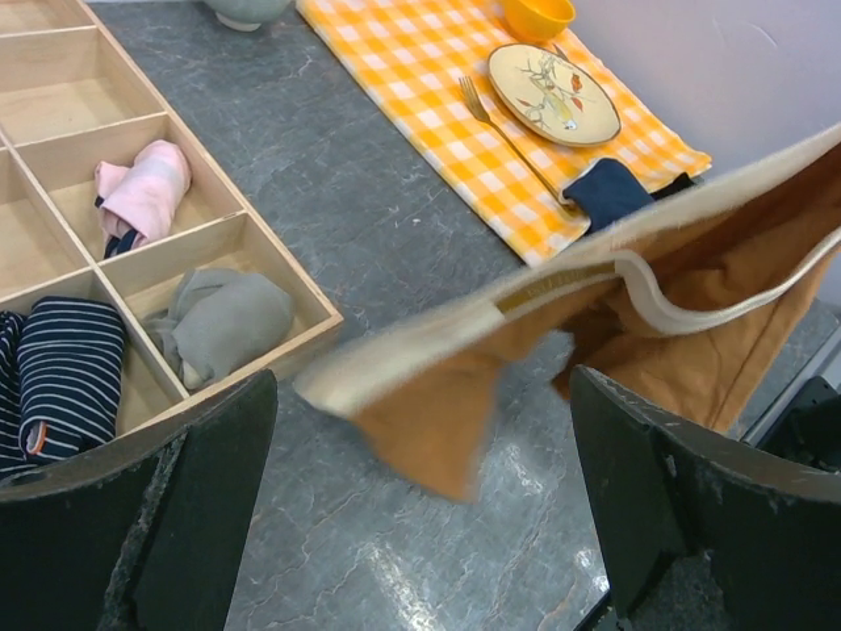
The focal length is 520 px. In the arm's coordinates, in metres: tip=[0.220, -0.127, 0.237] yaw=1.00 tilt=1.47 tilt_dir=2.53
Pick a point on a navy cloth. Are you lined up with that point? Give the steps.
Navy cloth: at (71, 349)
Where the gripper would land if it went straight down: (309, 534)
Offset right in the picture ≈ -0.151 m
Offset up in the picture ≈ 0.080 m
Picture right, in the arm's axes = (cos(yaw), sin(yaw)) = (cos(1.00), sin(1.00)) = (0.540, 0.841)
Picture up, in the arm's axes = (-sin(yaw), cos(yaw)) = (-0.841, 0.540)
Move = offset right × picture right + offset up × picture up = -0.151 × (0.540, 0.841) + 0.080 × (-0.841, 0.540) = (-0.149, -0.084) m
Goal = tip + move = (0.220, -0.127) + (-0.149, -0.084) = (0.071, -0.211) m
Distance to move = √((-0.149)² + (-0.084)²) = 0.171 m
Lined up (within 0.02 m)? 0.171 ≥ 0.02, so no
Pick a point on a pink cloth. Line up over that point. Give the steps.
Pink cloth: at (141, 196)
Where the gripper would land if it went straight down: (309, 534)
Offset right in the picture ≈ -0.149 m
Offset up in the picture ≈ 0.203 m
Picture right, in the arm's axes = (cos(yaw), sin(yaw)) = (cos(1.00), sin(1.00)) = (0.540, 0.841)
Picture up, in the arm's axes = (-sin(yaw), cos(yaw)) = (-0.841, 0.540)
Move = offset right × picture right + offset up × picture up = -0.149 × (0.540, 0.841) + 0.203 × (-0.841, 0.540) = (-0.251, -0.016) m
Goal = tip + move = (0.220, -0.127) + (-0.251, -0.016) = (-0.031, -0.143) m
Distance to move = √((-0.251)² + (-0.016)²) = 0.252 m
Already lined up (within 0.02 m)? 0.252 ≥ 0.02, so no
